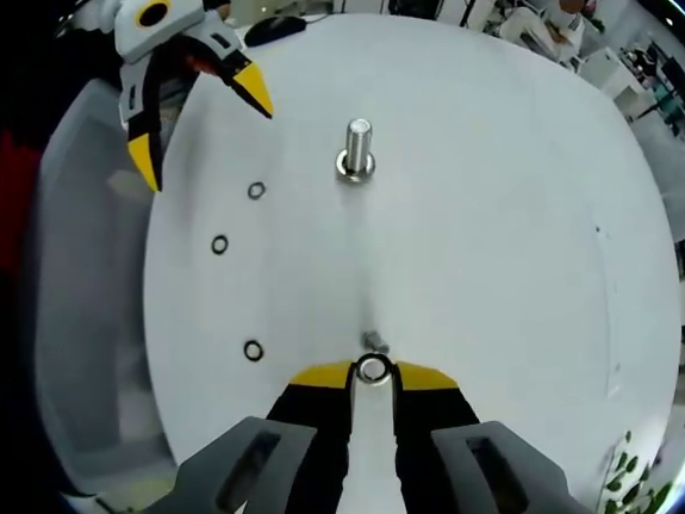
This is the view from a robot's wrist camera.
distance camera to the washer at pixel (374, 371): 4.9 inches
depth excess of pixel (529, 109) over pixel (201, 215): 1.6 inches
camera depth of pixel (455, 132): 9.7 inches
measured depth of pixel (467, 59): 11.4 inches
